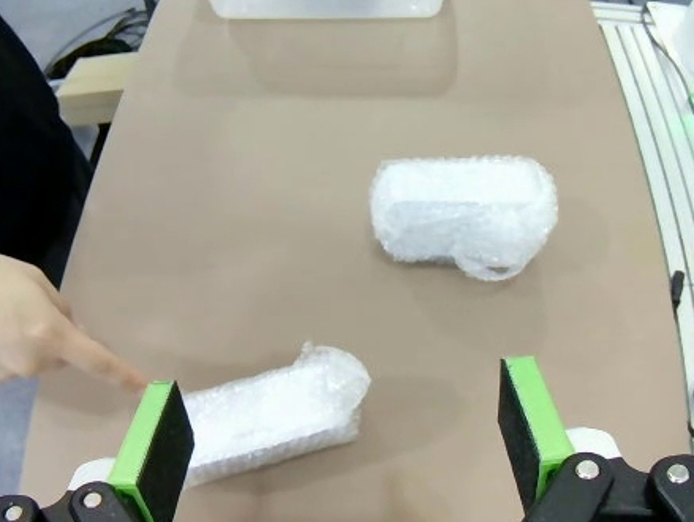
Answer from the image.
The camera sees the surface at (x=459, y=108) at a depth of 604 millimeters.
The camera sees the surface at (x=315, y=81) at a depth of 632 millimeters.
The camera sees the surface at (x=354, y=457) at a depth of 452 millimeters.
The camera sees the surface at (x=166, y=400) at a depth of 136 millimeters.
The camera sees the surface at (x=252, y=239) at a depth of 546 millimeters.
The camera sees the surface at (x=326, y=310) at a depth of 510 millimeters.
